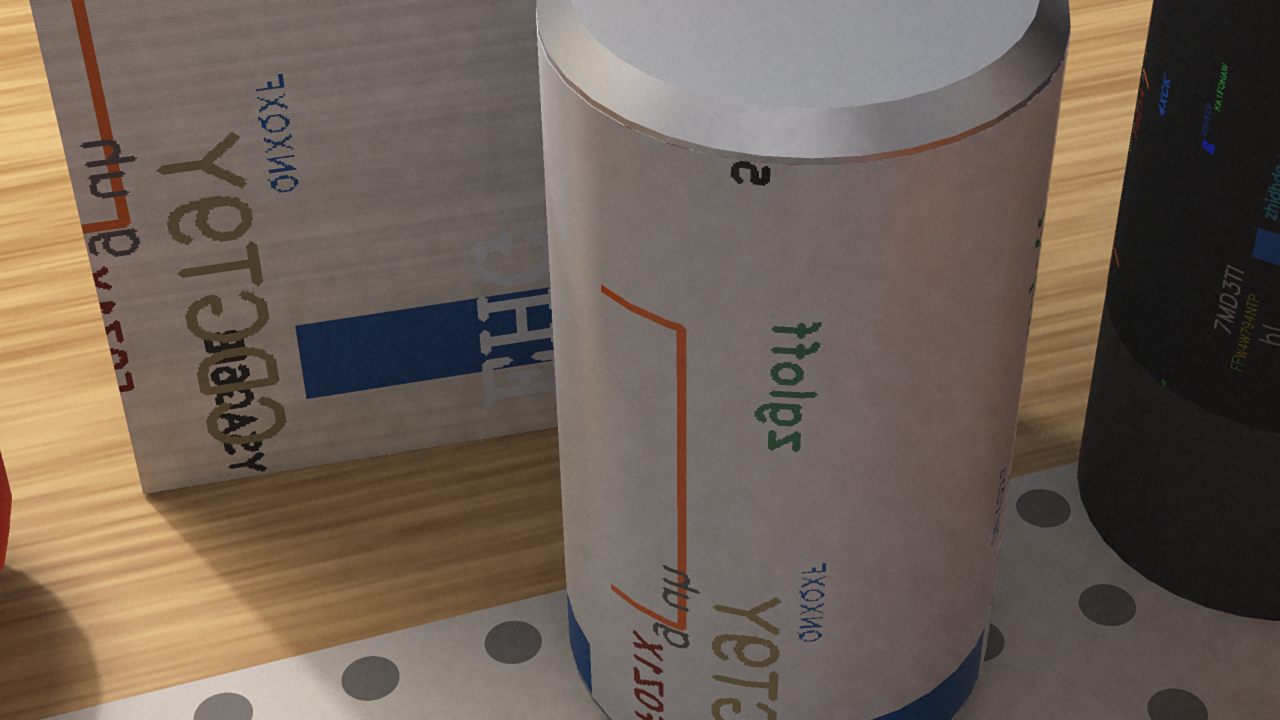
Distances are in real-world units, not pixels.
Distance, the spot at <1206, 285> to the spot at <524, 24>? Tell me briefly. It comes to 108 mm.
What's the distance from my viewpoint to the spot at <21, 611>? Tell me briefly. Depth: 355 mm.
Which of the spot at <741, 334> and the spot at <338, 205> is the camera farther from? Tell me briefly. That would be the spot at <338, 205>.
Looking at this photo, what's the depth of the spot at <452, 254>? Tell me briefly. Approximately 355 mm.
distance camera the spot at <318, 682>
Tell me briefly. 342 mm.
